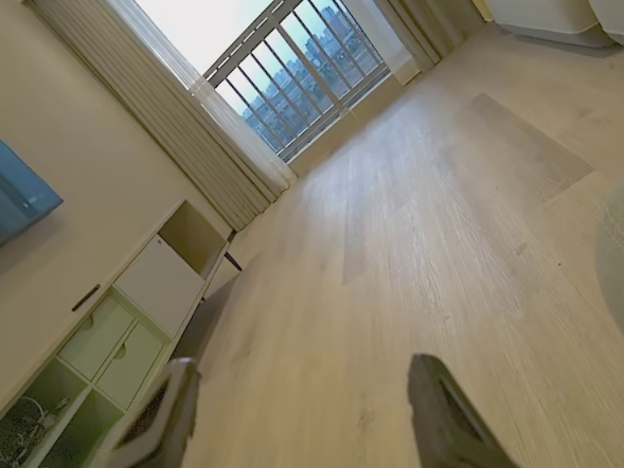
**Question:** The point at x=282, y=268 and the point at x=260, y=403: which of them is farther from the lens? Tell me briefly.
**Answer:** Looks like the point at x=282, y=268.

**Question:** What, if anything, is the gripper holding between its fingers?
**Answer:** Nothing

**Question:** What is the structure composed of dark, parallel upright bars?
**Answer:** A railing

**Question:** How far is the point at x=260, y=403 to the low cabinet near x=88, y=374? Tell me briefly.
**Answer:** Roughly 0.56 m in a straight line.

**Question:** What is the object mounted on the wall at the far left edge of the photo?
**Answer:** A television

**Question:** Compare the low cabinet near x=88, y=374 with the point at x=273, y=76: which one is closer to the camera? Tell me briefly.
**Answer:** Should be the low cabinet near x=88, y=374.

